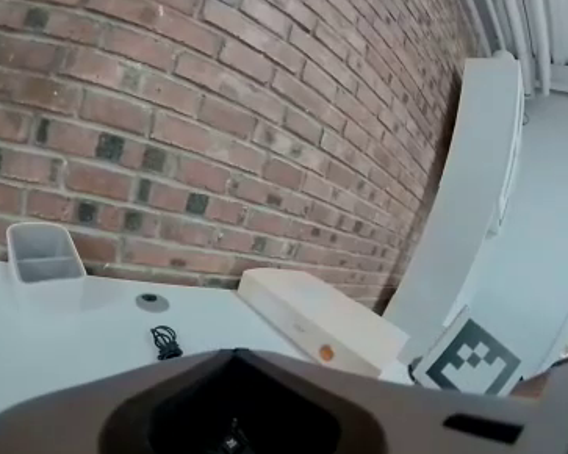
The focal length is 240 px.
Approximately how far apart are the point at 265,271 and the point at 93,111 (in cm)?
45.5

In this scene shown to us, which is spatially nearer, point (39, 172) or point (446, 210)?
point (39, 172)

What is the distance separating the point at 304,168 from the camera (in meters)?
0.557

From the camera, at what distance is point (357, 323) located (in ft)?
1.416

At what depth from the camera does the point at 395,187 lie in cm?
84.6

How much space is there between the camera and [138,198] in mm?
352

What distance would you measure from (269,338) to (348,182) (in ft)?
1.557

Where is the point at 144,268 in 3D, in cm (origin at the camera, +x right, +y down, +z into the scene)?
(-26.3, 8.0, 39.3)

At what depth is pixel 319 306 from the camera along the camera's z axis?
45.0 centimetres

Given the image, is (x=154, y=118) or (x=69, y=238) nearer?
(x=69, y=238)

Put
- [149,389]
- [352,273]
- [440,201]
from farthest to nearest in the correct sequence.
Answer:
[440,201] > [352,273] > [149,389]

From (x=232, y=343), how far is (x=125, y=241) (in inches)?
10.14

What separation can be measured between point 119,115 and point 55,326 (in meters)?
0.324

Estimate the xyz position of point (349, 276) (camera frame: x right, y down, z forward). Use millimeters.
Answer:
(238, 174, 847)

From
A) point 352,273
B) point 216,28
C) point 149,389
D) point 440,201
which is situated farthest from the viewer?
point 440,201

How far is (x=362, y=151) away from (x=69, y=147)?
0.690 meters

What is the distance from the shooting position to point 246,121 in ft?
1.418

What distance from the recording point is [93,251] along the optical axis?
32.3 cm

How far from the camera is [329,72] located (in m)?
0.516

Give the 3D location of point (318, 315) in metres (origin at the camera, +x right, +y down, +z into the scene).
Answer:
(0.064, 0.155, 0.407)

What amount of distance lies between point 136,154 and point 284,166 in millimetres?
305

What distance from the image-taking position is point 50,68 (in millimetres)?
203

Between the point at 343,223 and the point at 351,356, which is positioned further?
the point at 343,223
